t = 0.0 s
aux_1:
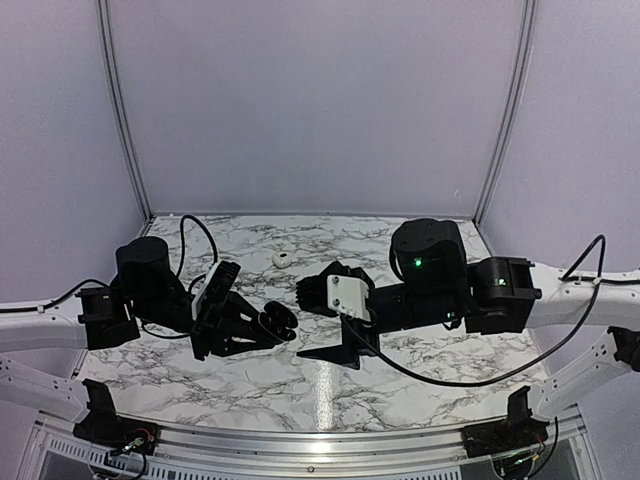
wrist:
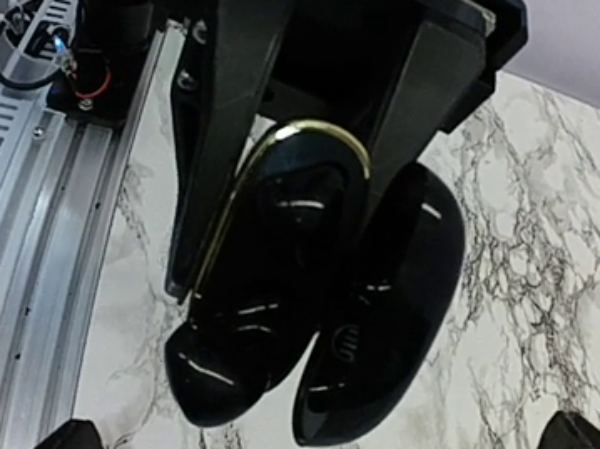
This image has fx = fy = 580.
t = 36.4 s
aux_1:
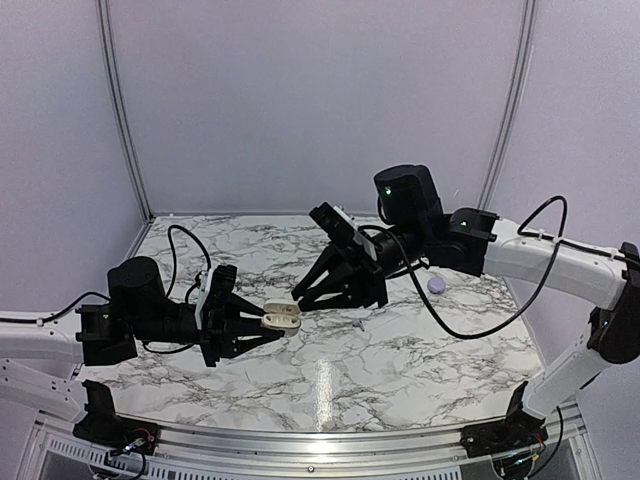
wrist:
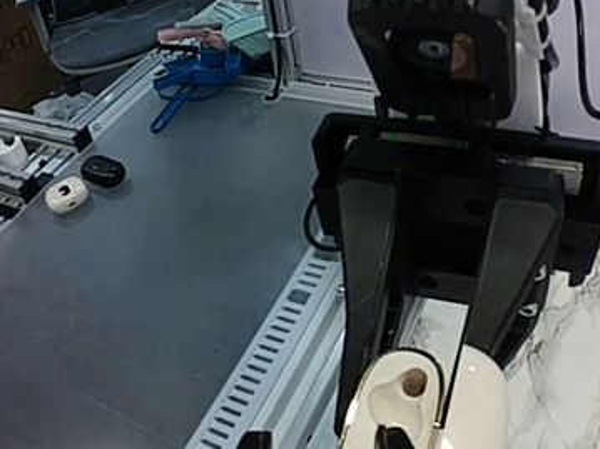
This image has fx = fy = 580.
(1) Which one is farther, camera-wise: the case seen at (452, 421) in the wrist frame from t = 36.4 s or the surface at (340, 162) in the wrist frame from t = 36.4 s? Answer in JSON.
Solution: {"value": "surface at (340, 162) in the wrist frame from t = 36.4 s"}
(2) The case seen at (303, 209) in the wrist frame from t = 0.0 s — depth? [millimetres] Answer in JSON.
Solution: {"value_mm": 94}
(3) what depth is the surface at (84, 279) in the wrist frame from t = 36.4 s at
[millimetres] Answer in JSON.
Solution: {"value_mm": 579}
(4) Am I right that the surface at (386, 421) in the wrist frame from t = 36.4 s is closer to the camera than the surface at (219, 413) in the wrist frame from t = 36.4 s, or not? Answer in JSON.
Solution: {"value": true}
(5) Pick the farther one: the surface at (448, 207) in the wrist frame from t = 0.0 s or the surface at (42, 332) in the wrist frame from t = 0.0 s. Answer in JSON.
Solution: {"value": "surface at (42, 332) in the wrist frame from t = 0.0 s"}
